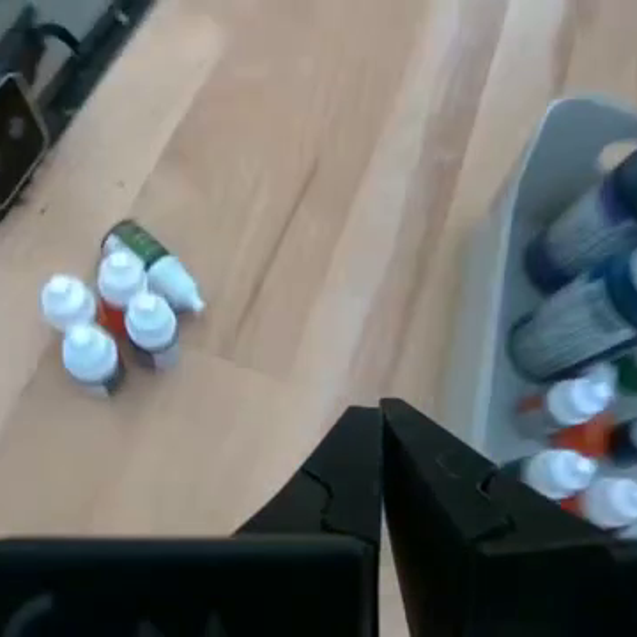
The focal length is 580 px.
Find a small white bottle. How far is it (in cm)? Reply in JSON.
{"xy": [149, 317], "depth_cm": 20.0}
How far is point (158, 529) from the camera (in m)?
0.213
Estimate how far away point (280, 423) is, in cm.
23.6
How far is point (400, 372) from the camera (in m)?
0.255
